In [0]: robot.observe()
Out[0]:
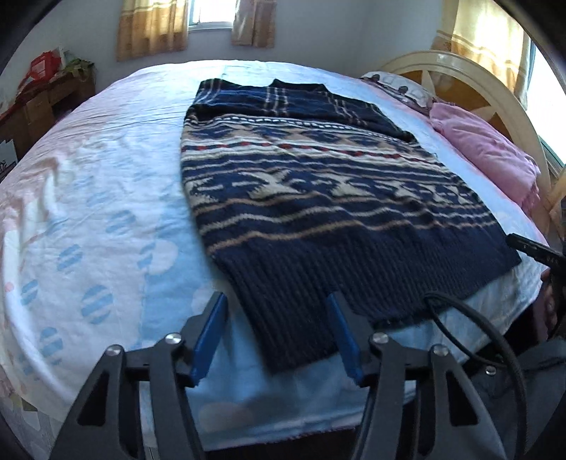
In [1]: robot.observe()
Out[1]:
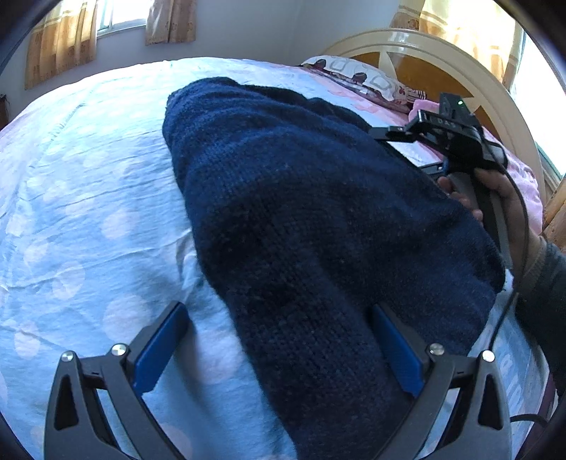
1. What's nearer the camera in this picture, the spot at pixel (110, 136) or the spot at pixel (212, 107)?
spot at pixel (212, 107)
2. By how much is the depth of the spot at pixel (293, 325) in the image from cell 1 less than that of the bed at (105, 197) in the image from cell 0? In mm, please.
87
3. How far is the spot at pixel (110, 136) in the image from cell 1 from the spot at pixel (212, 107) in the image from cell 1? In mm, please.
188
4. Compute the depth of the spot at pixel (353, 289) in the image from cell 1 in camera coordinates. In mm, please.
107
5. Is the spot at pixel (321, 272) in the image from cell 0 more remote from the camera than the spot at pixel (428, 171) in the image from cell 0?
No.
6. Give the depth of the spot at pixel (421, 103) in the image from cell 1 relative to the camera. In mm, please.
439
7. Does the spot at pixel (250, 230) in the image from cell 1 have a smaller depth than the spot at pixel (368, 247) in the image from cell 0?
Yes.
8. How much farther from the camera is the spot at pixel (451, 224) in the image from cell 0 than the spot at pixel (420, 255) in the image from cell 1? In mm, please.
63
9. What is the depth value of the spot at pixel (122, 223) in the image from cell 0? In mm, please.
157
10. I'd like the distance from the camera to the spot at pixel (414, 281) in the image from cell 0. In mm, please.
140
